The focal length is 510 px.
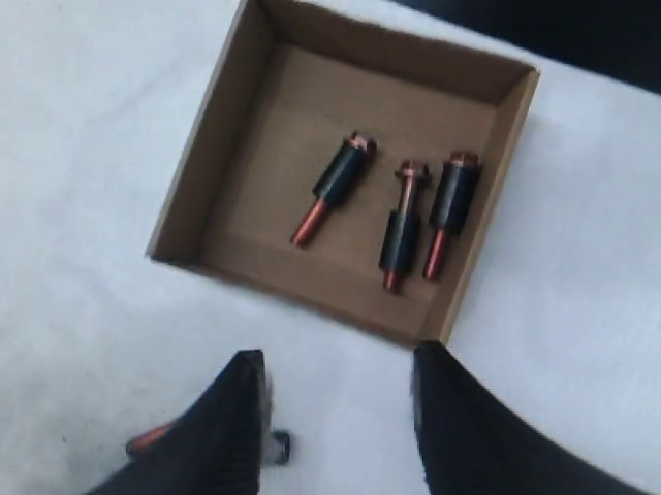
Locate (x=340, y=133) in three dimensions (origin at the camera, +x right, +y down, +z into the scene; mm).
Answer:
(4, -53, 291)

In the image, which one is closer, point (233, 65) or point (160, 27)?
point (233, 65)

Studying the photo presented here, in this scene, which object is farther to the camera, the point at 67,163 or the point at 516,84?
the point at 67,163

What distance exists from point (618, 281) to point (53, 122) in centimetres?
33.4

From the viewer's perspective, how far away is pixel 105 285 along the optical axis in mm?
292

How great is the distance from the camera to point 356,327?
0.871ft

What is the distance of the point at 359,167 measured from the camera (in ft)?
0.921

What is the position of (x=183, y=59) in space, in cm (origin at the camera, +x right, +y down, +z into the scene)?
(-9.0, -10.0, 30.5)

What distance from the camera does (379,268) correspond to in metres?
0.283

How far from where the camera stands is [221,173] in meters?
0.287

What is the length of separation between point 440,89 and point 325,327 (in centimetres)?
15.0

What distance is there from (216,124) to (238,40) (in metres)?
0.042

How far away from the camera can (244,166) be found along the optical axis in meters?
0.293

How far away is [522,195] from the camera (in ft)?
0.921

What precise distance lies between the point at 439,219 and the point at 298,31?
0.128m

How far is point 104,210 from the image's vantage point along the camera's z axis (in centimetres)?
29.8

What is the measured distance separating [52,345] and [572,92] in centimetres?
32.7

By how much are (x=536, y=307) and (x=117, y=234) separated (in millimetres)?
239

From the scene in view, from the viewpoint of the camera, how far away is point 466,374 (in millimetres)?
99

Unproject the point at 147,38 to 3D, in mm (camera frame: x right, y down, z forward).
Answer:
(-113, -113, 307)
